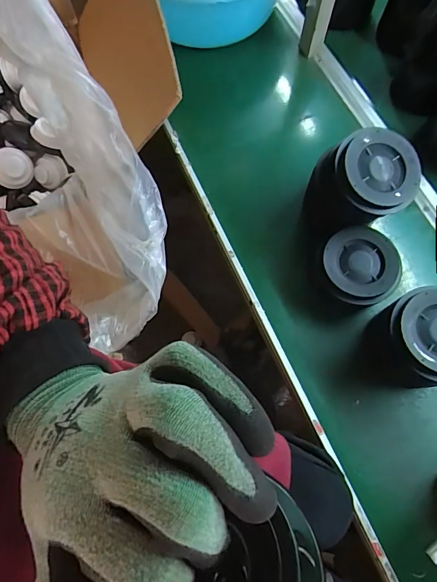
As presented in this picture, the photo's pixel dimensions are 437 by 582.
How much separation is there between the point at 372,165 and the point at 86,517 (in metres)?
0.501

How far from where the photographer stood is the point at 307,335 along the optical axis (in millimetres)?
607

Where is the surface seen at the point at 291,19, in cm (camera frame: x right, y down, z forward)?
(14.2, -53.0, 74.6)

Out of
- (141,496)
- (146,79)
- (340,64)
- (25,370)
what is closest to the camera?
(141,496)

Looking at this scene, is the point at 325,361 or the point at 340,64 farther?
the point at 340,64

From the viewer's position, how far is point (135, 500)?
0.143m

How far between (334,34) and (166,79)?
334 millimetres

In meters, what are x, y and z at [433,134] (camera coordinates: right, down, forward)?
(0.372, -0.270, 0.660)

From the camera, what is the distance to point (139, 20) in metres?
0.720

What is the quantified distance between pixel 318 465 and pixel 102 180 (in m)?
0.539

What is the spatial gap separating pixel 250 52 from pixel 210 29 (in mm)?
100

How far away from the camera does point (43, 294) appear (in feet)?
0.835

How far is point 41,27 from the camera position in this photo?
507mm

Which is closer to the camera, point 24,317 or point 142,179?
point 24,317

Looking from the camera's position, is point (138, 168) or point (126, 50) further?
point (126, 50)

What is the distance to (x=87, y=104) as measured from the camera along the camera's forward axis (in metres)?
0.548

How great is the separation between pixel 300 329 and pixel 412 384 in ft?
0.573

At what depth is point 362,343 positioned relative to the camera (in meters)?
0.573

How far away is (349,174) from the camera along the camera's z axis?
1.624 ft

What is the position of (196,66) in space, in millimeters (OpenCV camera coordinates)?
(-46, -470, 802)

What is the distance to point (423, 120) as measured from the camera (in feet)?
2.124

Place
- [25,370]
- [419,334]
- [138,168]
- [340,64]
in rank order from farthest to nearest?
[340,64] → [138,168] → [419,334] → [25,370]

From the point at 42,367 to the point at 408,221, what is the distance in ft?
1.899
